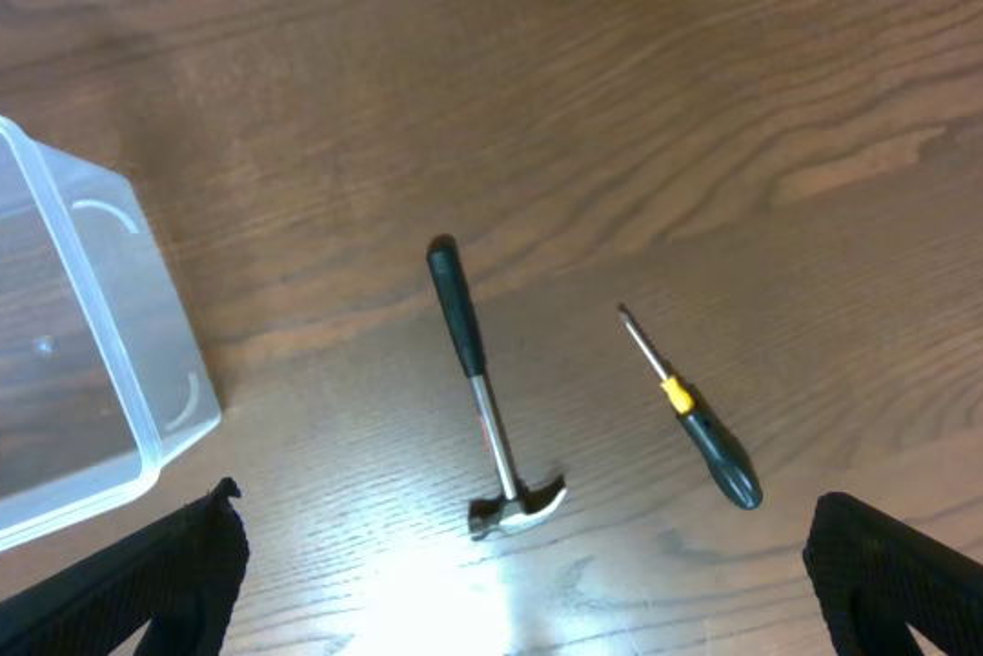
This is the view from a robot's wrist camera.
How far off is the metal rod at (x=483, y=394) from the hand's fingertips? About 0.277 meters
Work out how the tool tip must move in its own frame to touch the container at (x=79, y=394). Left: 0.274 meters, down: 0.118 meters, forward: 0.237 meters
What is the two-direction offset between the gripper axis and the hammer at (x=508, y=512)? Left: 0.009 meters, down: 0.191 meters
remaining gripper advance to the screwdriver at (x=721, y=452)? About 0.232 meters
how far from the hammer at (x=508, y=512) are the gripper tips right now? About 0.291 meters
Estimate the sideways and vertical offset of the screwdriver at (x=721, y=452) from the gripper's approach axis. Right: 0.124 meters, down: 0.155 meters
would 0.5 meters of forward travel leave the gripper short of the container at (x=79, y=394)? No
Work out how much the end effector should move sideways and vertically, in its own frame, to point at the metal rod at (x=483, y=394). Left: 0.025 meters, down: 0.122 meters
